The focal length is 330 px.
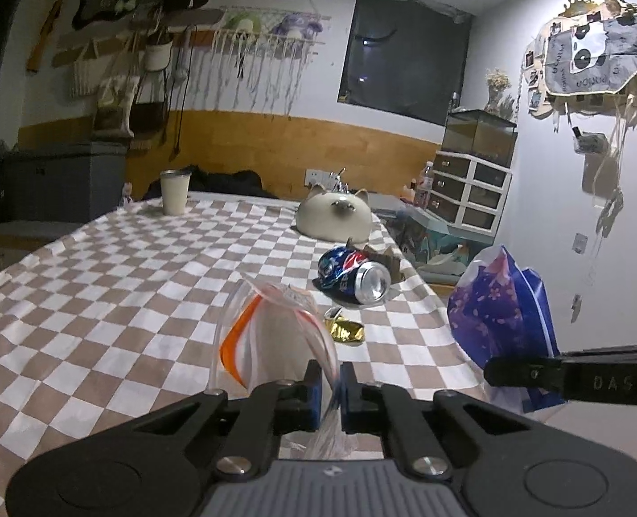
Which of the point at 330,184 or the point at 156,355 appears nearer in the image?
the point at 156,355

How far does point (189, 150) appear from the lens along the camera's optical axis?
159.4 cm

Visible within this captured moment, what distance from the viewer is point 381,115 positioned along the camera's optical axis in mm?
1615

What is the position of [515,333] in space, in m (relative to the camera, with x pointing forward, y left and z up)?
(0.176, -0.122, -0.044)

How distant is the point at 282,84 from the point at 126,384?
163.2cm

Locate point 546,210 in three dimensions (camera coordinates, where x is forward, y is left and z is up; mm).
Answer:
(938, -774, 183)

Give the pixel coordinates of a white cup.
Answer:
(174, 191)

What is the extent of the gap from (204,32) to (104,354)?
1.734 metres

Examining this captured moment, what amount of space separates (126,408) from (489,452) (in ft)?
0.850

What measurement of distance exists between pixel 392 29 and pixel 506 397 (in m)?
1.919

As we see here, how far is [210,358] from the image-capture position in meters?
0.298

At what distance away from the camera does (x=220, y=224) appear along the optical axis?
2.431 ft

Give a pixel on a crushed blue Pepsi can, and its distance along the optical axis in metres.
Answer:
(355, 275), 0.447 metres

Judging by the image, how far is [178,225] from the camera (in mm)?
701

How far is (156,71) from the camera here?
4.647 ft

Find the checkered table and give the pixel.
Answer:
(109,278)

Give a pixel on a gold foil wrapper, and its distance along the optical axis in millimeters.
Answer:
(345, 329), 369 millimeters

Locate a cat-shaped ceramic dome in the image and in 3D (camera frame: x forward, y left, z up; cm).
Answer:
(334, 217), at (71.8, -3.5, 8.9)

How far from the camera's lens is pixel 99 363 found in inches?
9.93

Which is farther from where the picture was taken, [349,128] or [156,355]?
[349,128]

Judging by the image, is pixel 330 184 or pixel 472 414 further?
pixel 330 184

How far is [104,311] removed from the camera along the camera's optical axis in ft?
1.094
